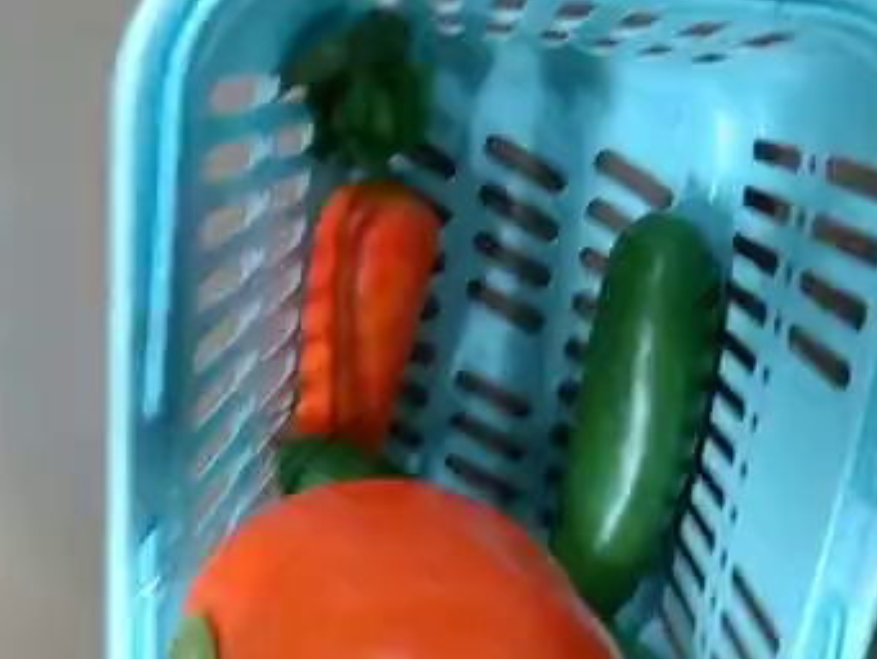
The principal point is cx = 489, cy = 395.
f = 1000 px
1. Where in 3D space is the red pepper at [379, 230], relative to the camera? Use the camera axes x right, y down, z forward and give the answer in millimetres.
(-37, -56, 336)
2. Measured from the camera, what are the coordinates of the green vegetable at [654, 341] along x right, y down, z forward? Please use millimetres.
(58, -19, 352)
